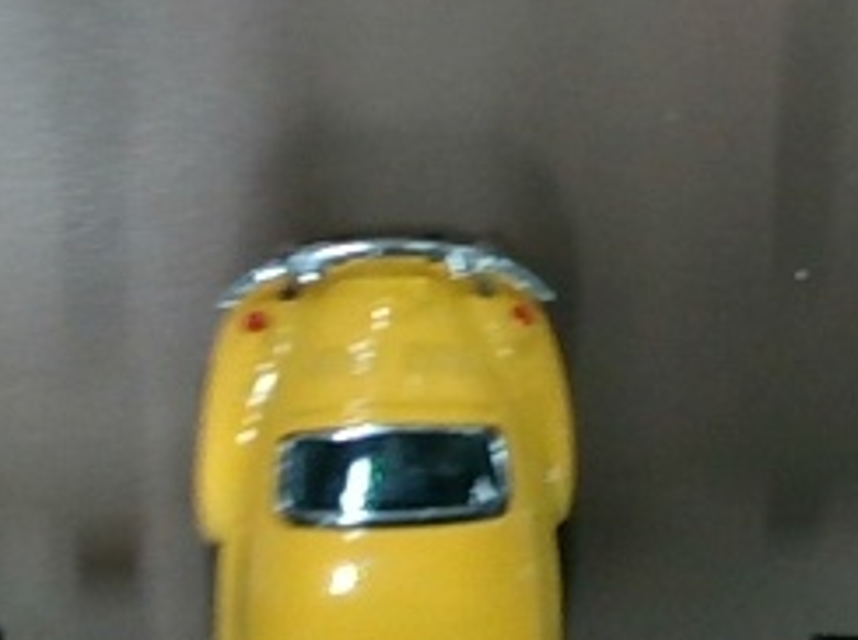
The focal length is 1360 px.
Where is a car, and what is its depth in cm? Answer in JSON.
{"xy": [383, 484], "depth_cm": 13.6}
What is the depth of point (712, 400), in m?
0.170
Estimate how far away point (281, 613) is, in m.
0.135
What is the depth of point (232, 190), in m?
0.161
